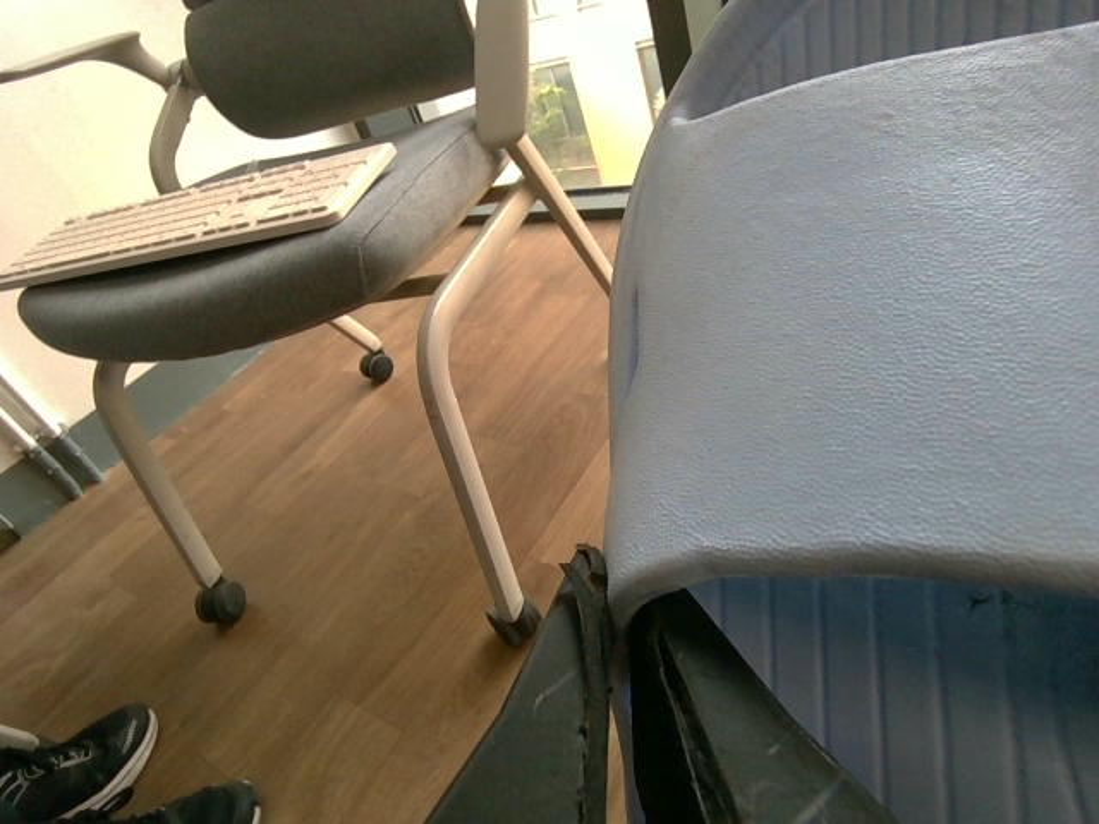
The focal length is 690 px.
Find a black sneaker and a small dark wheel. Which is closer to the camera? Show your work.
Black sneaker: at (81, 773), depth ≈ 77.0 cm
Small dark wheel: at (218, 605), depth ≈ 92.8 cm
Compare the depths: 77.0 < 92.8
Closer: black sneaker
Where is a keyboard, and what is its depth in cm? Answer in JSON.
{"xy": [215, 206], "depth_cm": 66.7}
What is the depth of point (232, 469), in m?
1.297
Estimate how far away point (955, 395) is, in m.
0.065
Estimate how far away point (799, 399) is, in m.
0.072
